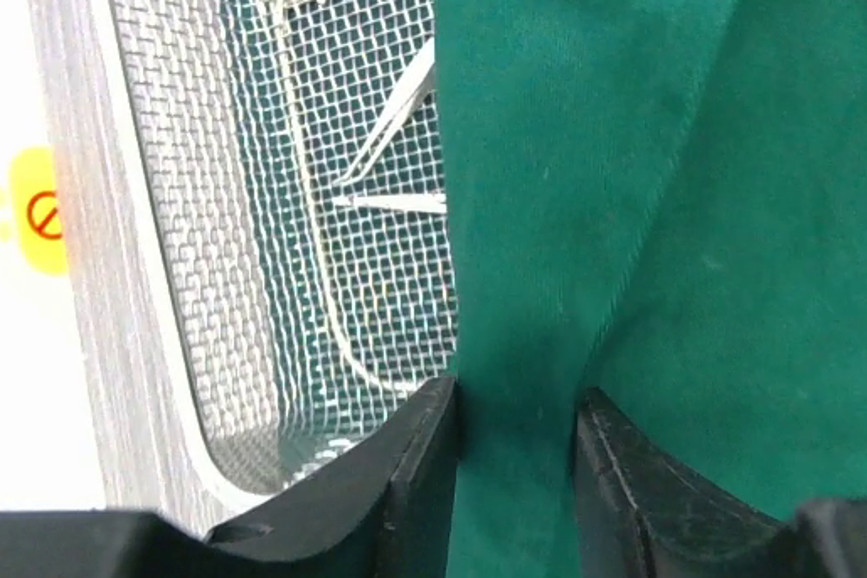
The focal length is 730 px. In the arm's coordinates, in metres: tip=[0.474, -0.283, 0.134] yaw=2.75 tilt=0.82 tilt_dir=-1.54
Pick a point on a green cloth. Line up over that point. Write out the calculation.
Green cloth: pixel (803, 179)
Going straight down, the gripper lands at: (510, 396)
Gap right in the image ≈ 0.052 m
Gap up in the image ≈ 0.045 m
Image right, in the arm's axes = (cos(yaw), sin(yaw)) = (cos(2.75), sin(2.75)) = (-0.924, 0.382)
Image up, in the arm's axes = (-sin(yaw), cos(yaw)) = (-0.382, -0.924)
Move = gap right * image right + gap up * image up = 0.052 * (-0.924, 0.382) + 0.045 * (-0.382, -0.924) = (-0.065, -0.022) m
Target = tip + move = (0.474, -0.283) + (-0.065, -0.022) = (0.409, -0.305) m
Distance to move = sqrt((-0.065)^2 + (-0.022)^2) = 0.069 m
Lined up already (within 0.02 m)? 0.069 >= 0.02, so no
